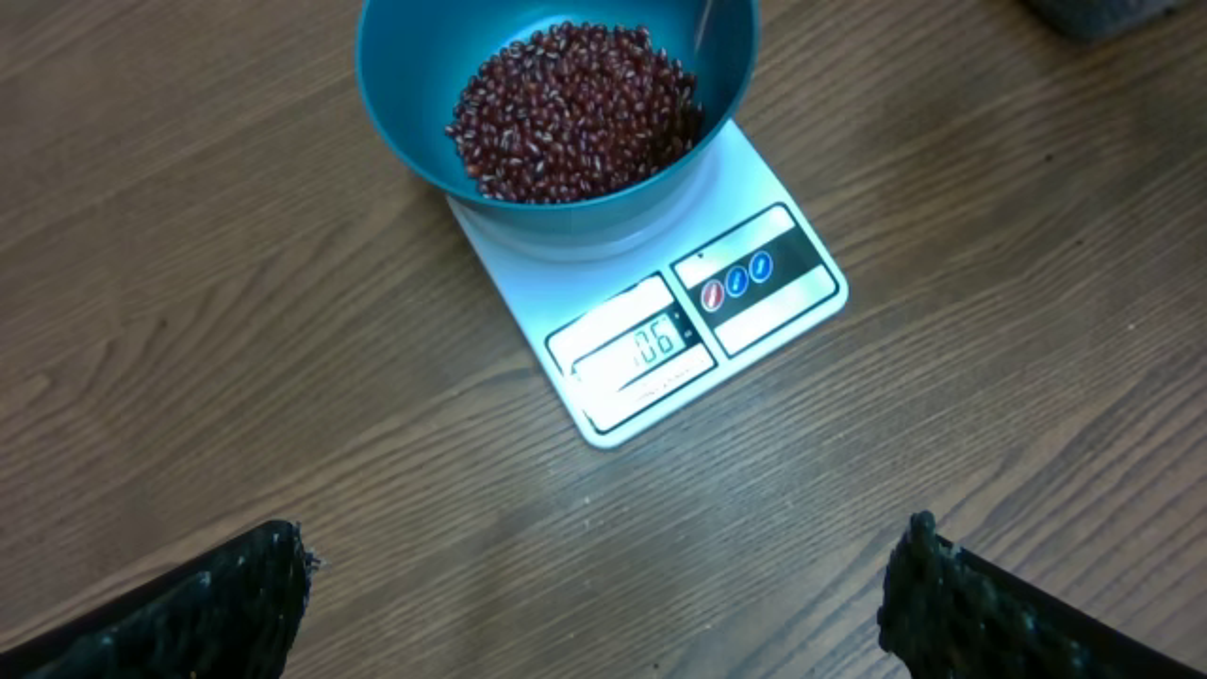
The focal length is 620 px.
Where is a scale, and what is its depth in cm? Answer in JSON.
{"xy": [655, 302], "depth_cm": 30.7}
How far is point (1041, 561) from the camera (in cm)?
28.3
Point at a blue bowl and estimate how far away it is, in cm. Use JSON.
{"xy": [425, 40], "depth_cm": 29.2}
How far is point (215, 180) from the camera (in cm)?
36.8
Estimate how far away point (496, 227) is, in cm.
29.0
